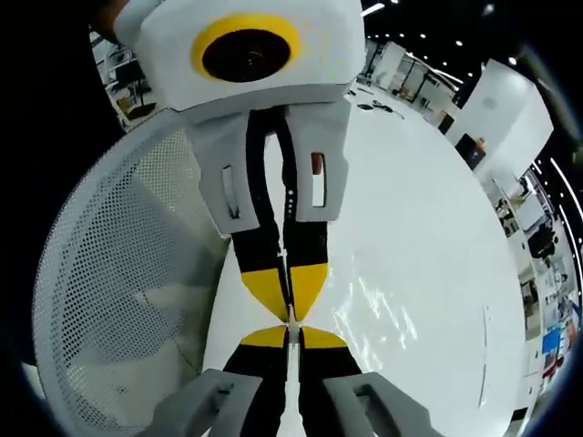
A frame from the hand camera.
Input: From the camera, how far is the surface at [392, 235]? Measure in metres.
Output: around 0.308 metres
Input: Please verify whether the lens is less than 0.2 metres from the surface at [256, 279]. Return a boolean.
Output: true
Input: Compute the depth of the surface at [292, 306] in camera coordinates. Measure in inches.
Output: around 4.2 inches
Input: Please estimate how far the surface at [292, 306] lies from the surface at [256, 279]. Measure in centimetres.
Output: around 2.7 centimetres
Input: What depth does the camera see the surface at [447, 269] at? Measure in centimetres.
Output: around 29.9 centimetres
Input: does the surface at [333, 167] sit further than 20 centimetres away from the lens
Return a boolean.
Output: false
